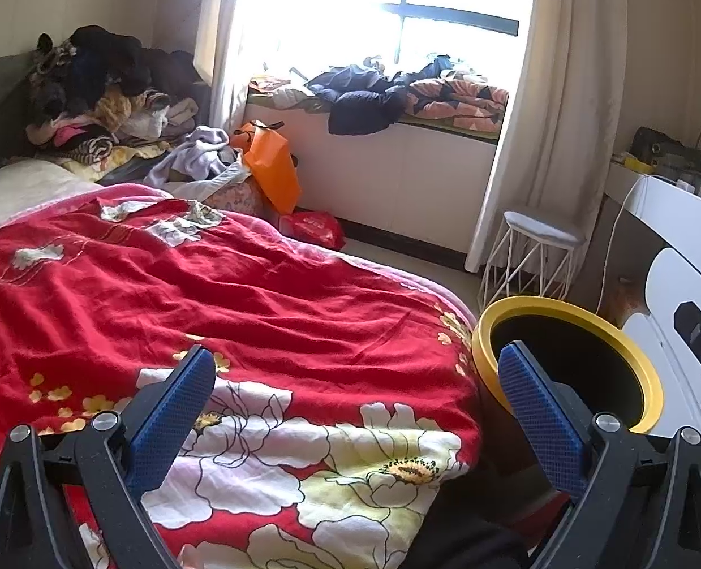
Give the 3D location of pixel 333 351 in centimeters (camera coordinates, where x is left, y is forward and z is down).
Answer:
(1.7, 34.5, 6.7)

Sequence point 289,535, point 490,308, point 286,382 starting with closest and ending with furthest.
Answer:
point 289,535, point 286,382, point 490,308

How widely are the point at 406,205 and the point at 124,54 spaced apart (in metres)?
1.608

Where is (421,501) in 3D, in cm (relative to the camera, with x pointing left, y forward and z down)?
(-5.2, 21.7, 16.2)

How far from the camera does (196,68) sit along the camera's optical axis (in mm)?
1546

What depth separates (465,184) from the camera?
58.29 inches

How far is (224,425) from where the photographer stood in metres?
0.235

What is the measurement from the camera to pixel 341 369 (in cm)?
31.7

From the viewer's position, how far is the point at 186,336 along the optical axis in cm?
31.0

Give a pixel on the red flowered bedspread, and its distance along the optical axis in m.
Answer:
[240,303], 0.378 m

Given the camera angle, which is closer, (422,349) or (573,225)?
(422,349)

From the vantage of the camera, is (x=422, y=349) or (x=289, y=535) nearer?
(x=289, y=535)

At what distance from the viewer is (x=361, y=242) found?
181.5 centimetres

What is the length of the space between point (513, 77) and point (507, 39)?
100.7cm

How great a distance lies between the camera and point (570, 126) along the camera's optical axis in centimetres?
110.0

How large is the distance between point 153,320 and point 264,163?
1309 millimetres

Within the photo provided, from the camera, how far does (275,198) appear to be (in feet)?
5.244

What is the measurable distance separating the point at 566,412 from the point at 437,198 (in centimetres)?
160.0
